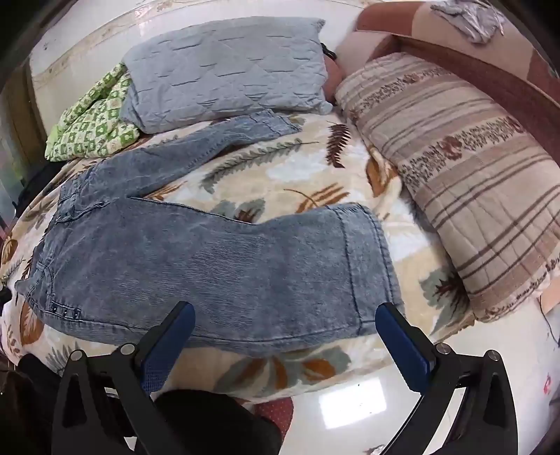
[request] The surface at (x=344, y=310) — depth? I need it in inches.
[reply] 8.0 inches.
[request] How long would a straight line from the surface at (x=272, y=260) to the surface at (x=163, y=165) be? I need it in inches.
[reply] 12.6 inches.
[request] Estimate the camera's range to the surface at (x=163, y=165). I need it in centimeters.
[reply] 36.8 centimeters.
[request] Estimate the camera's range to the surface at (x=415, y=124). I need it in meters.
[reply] 0.315 meters.
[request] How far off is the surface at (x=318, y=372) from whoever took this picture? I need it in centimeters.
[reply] 19.2 centimeters.
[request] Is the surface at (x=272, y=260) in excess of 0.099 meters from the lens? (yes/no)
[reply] Yes.
